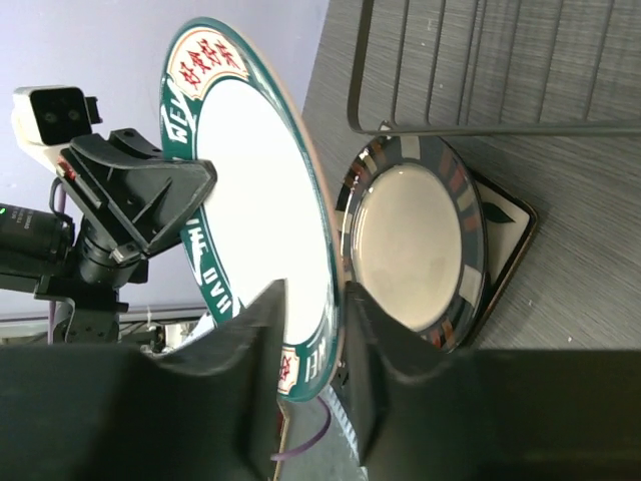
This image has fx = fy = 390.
how far do I still have to push forward to be even with the rack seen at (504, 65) 21.8 centimeters
How far does the rack sit to either side of the jaws? right: 14.4 centimeters
